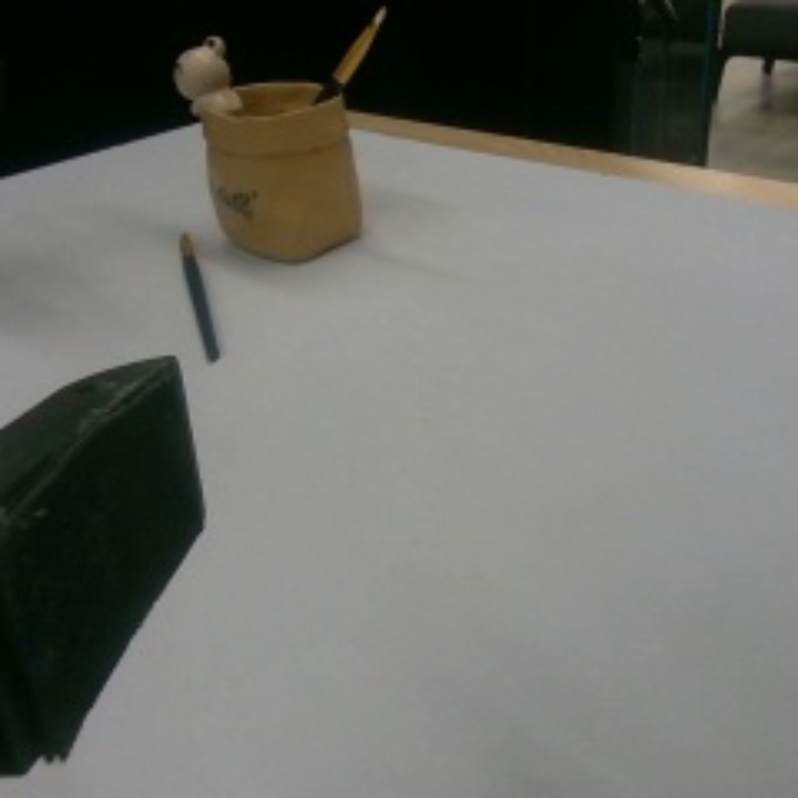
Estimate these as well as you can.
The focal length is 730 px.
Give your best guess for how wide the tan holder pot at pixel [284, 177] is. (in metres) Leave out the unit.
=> 0.07
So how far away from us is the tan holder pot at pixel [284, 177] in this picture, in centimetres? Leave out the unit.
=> 36
